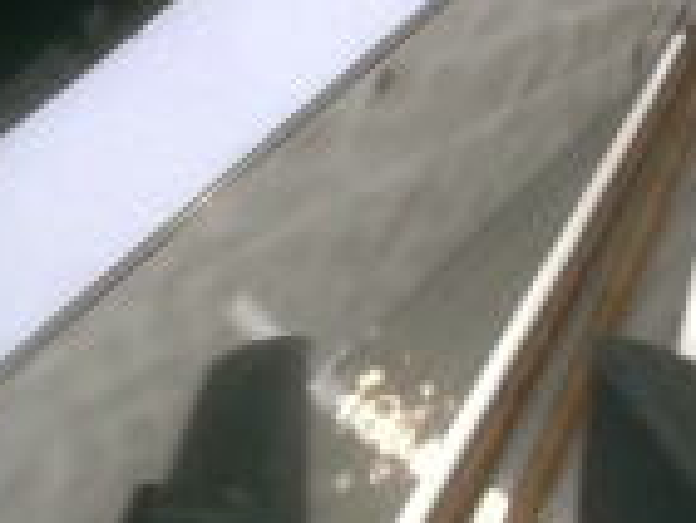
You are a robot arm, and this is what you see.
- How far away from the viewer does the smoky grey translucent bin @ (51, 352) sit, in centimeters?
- 21.2 centimeters
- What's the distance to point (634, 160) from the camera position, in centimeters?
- 28.6 centimeters
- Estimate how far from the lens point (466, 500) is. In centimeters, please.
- 24.1 centimeters
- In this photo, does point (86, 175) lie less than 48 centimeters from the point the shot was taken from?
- yes
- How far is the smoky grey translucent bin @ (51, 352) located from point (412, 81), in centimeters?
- 10.0 centimeters
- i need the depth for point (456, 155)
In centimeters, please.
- 27.3 centimeters
